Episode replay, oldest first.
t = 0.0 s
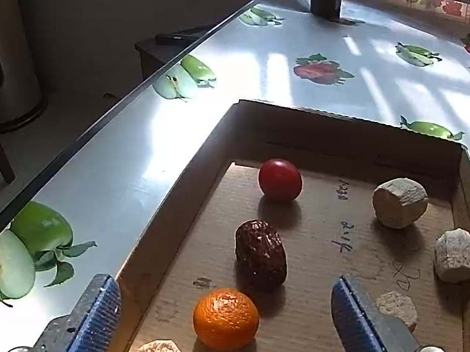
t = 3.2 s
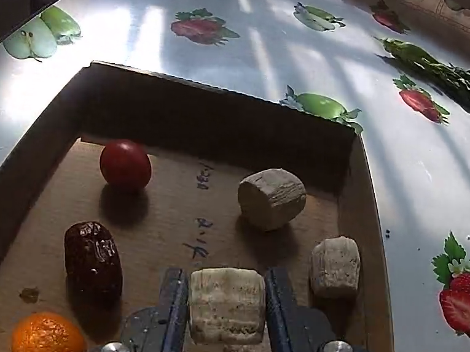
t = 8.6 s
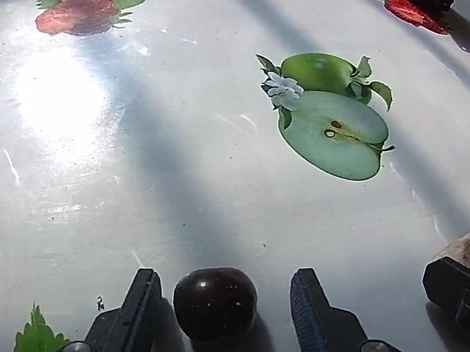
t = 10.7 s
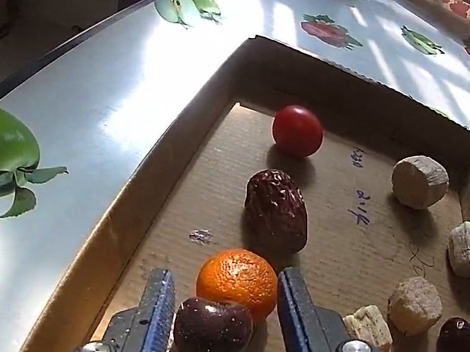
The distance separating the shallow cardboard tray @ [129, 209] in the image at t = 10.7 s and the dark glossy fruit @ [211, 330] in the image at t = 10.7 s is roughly 69 millimetres.
